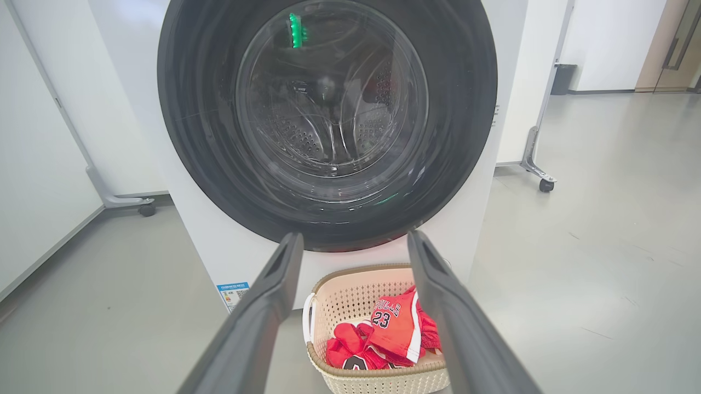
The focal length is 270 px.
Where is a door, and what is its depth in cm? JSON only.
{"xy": [328, 219], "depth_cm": 46.8}
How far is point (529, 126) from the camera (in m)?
1.108
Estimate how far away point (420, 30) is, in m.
0.360
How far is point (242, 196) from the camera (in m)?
0.434
